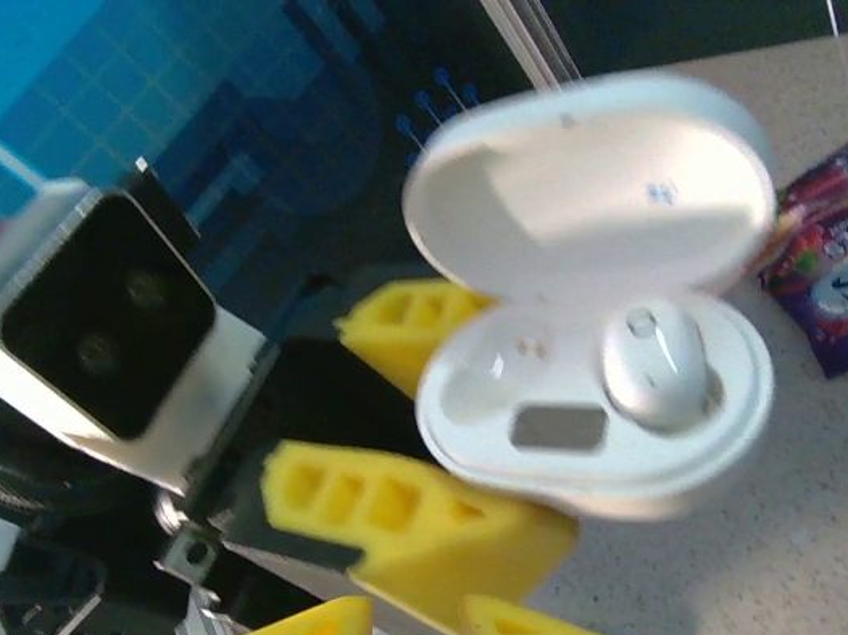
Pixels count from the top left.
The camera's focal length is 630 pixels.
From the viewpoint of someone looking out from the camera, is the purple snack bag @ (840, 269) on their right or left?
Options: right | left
right
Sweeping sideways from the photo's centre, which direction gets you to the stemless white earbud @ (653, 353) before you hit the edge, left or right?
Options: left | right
right
